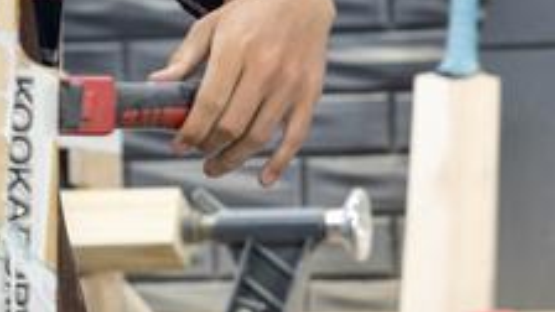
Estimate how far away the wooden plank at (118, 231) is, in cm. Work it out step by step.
Endpoints: (63, 211), (189, 211)
Real size ~ 14.9 cm
Apparent size = 189 - 63 = 126 px
Focal length ~ 2530 px
Distance from the camera = focal length * real size / apparent size = 2530 * 14.9 / 126 = 299.2 cm
